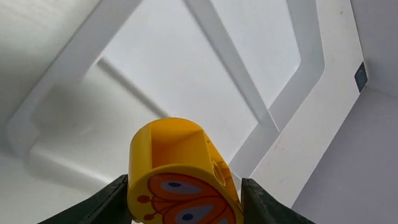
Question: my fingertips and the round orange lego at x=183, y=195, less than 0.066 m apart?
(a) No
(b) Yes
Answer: b

